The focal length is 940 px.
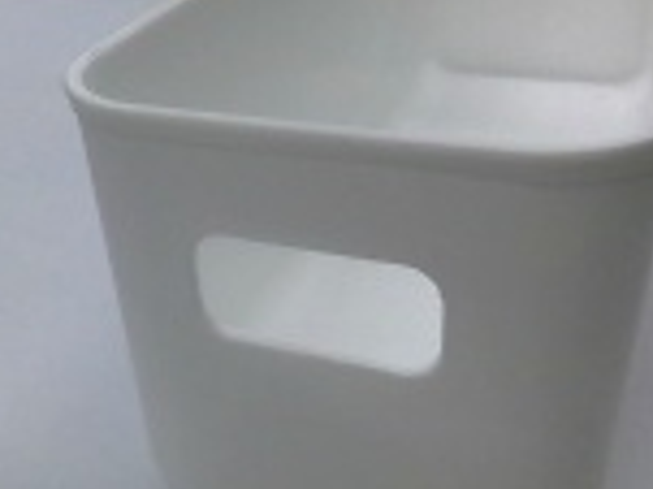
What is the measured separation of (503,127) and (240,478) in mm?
215

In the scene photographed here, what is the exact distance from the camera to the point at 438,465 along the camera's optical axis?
0.165 metres

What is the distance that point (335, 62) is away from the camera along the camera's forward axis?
11.54 inches

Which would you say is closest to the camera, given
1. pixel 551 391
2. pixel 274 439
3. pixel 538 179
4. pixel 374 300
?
pixel 538 179

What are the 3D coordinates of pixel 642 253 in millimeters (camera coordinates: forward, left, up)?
(141, -44, -1)

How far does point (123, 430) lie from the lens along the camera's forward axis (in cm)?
22.1

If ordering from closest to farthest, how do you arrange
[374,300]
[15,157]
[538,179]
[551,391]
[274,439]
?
[538,179], [551,391], [274,439], [374,300], [15,157]

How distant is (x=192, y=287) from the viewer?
160mm

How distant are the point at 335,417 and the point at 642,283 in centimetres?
5.5

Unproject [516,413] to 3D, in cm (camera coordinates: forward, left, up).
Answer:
(15.4, -2.9, -2.6)

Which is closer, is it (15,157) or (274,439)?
(274,439)

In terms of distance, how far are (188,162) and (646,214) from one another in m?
0.066

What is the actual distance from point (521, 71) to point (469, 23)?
29mm

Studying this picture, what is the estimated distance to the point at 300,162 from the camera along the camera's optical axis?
138 mm

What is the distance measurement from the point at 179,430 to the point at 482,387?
6.4 centimetres

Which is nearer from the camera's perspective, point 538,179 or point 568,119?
point 538,179

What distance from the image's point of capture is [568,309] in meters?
0.141

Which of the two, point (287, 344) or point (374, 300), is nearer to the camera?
point (287, 344)

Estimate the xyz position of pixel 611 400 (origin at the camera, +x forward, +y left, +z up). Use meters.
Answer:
(0.158, -0.044, -0.025)

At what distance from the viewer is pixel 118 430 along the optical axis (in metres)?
0.221

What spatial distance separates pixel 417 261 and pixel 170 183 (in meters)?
0.040

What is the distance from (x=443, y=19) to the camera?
39.4 cm

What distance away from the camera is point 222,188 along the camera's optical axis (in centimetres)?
14.5
